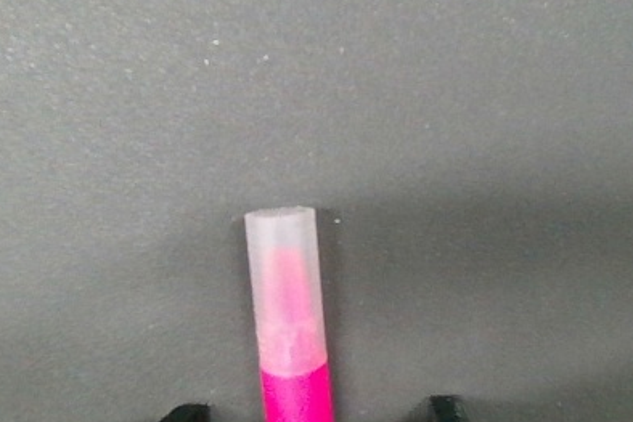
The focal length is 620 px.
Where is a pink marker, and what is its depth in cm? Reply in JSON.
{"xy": [298, 419], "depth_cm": 13.8}
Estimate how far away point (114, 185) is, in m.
0.137
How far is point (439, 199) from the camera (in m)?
0.142
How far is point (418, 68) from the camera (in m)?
0.138
